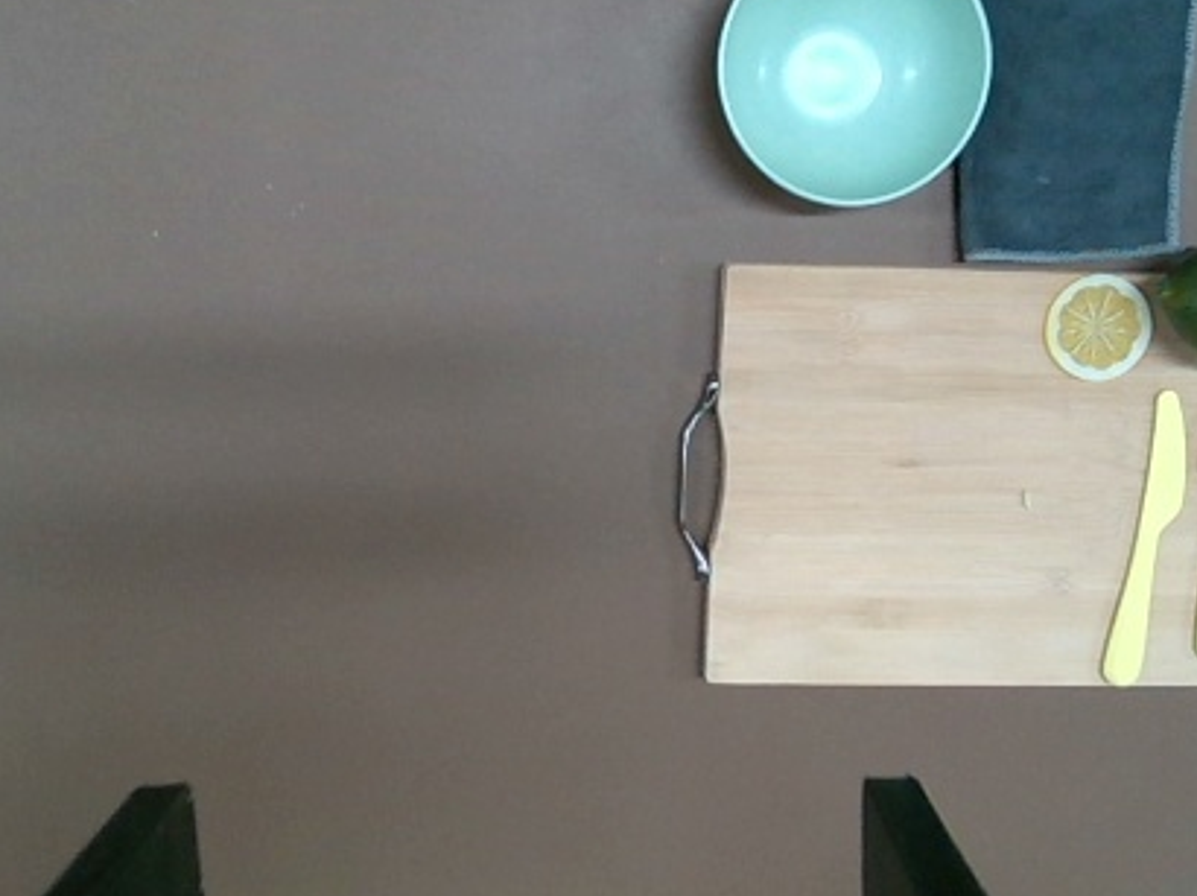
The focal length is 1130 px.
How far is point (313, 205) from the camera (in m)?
0.589
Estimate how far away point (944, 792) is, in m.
0.662
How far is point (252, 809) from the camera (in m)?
0.645
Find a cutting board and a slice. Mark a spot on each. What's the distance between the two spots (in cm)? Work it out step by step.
Cutting board: at (929, 500), depth ≈ 62.2 cm
Slice: at (1099, 331), depth ≈ 60.9 cm
Difference across the image ≈ 12.8 cm
Depth difference = 62.2 - 60.9 = 1.3 cm
Straight-line distance = √(difference across the image² + depth difference²) = √(12.8² + 1.3²) = 12.9 cm
